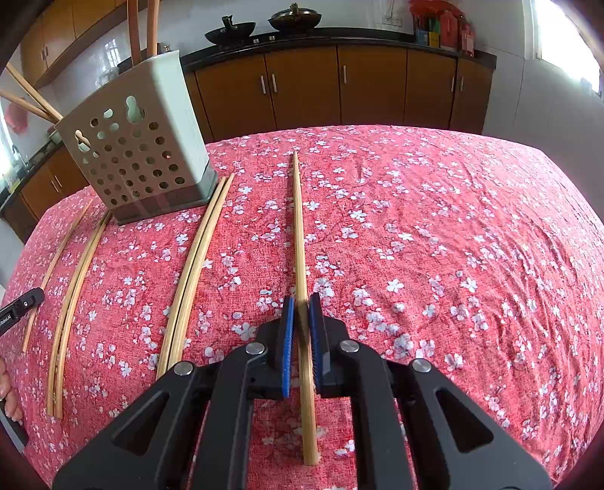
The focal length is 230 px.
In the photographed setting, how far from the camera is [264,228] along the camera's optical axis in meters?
0.175

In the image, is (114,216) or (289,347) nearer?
(289,347)

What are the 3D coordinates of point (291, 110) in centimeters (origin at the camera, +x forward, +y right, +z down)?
(114.6, -5.3, -75.1)

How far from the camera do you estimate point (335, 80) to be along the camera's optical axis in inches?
40.25

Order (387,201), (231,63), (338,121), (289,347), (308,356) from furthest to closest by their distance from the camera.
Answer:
(338,121) → (231,63) → (387,201) → (308,356) → (289,347)

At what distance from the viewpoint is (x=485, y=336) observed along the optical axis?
9.9 cm

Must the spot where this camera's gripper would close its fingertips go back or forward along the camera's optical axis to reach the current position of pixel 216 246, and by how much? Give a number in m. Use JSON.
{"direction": "forward", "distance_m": 0.039}

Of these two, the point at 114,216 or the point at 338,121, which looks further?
the point at 338,121

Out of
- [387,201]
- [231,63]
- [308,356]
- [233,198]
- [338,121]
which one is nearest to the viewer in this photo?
[308,356]

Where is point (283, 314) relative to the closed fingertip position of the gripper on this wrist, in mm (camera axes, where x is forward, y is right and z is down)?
(-33, -9, -7)

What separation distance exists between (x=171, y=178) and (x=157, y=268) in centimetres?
8.0

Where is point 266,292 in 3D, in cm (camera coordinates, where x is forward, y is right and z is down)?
(13.9, -2.1, 2.9)

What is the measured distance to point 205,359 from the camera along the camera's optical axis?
113 millimetres

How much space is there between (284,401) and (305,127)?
53.93 inches

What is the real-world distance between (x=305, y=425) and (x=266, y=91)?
1.328 meters

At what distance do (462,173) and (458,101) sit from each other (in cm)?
150.1

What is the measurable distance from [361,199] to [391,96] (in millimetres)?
1320

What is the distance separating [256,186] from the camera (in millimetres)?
211

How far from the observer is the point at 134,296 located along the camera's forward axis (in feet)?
0.469

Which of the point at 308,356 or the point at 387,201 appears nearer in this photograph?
the point at 308,356

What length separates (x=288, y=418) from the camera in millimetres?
91

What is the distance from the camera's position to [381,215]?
172 mm

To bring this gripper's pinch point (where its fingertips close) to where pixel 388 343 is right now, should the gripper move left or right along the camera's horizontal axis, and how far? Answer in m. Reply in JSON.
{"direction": "right", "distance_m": 0.045}

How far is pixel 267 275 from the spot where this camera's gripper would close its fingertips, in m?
0.034

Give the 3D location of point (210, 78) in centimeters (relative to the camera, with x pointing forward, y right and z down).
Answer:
(92.2, -48.0, -87.4)

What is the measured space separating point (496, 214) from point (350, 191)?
0.486 feet

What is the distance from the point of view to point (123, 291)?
0.146 m
